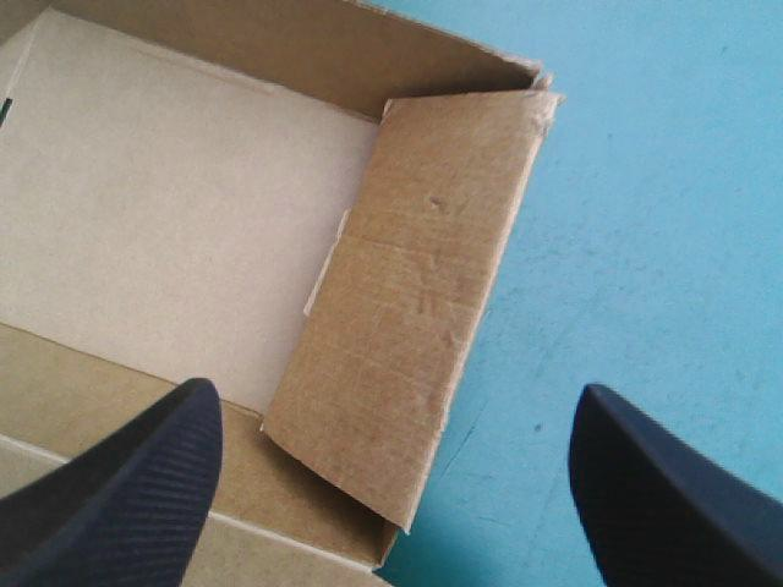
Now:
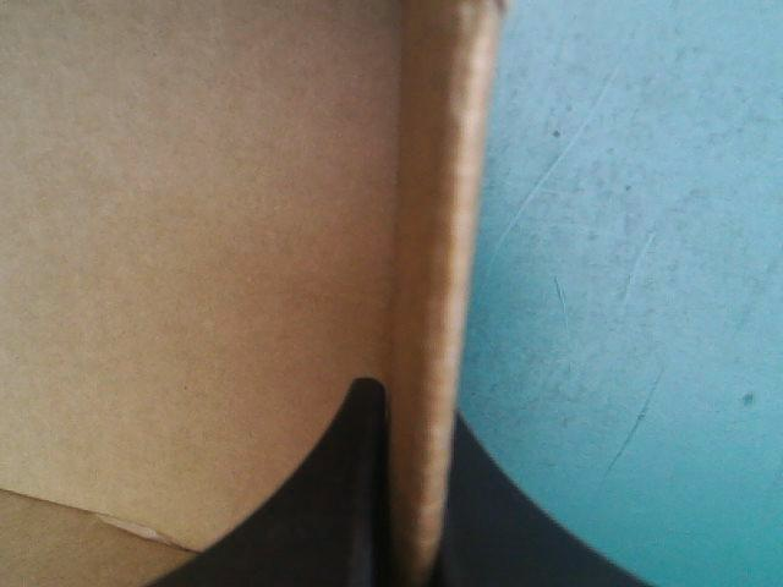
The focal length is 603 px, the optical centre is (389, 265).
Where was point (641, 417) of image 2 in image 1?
[471, 433]
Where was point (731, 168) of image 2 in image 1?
[533, 281]
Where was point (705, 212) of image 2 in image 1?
[518, 305]
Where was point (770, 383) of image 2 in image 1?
[551, 419]
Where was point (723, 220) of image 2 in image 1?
[528, 311]
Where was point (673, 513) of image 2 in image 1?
[486, 505]
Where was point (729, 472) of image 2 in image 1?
[524, 479]
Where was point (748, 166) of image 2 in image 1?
[543, 281]
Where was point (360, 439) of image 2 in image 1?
on the gripper
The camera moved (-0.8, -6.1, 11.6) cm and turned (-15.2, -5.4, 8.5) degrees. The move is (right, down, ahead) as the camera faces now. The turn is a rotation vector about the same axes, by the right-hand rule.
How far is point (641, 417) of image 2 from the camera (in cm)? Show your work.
Same point in image 1: (471, 433)
Lens distortion: small
Without the rotation = (471, 433) rotated by (15.2, 5.4, -8.5) degrees = (538, 253)
Disparity in y = 253 − 417 = -164 px
Pixels from centre = 253 − 265 = -12 px
Depth = (focal length × move down − pixels from centre × move ahead) / disparity = (603 × (-6.1) − (-12) × 11.6) / (-164) = (-3678.3 − (-139.2)) / (-164) = -3539.1 / (-164) = 21.6 cm
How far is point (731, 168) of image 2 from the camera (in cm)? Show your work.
Same point in image 1: (533, 281)
Lens distortion: small
Without the rotation = (533, 281) rotated by (15.2, 5.4, -8.5) degrees = (589, 89)
Disparity in x = 589 − 731 = -142 px
Pixels from centre = 589 − 389 = 200 px
Depth = (focal length × move right − pixels from centre × move ahead) / disparity = (603 × (-0.8) − 200 × 11.6) / (-142) = (-482.4 − 2320) / (-142) = -2802.4 / (-142) = 19.7 cm
